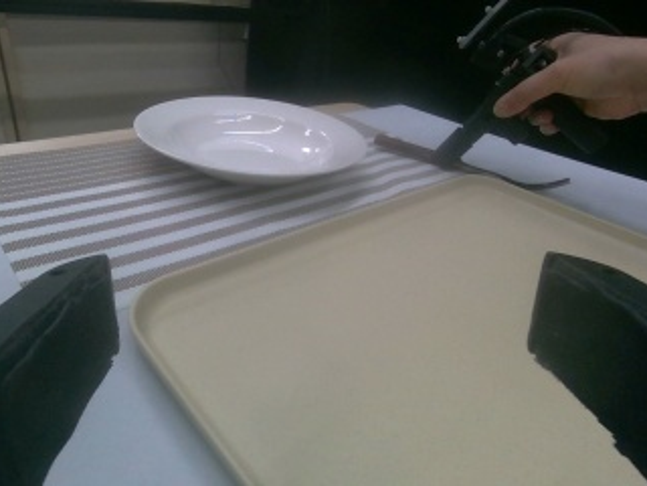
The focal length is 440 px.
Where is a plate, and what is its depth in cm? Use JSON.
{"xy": [253, 138], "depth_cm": 46.4}
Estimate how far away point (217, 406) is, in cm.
18.7
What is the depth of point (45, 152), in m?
0.395
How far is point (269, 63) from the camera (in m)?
1.558
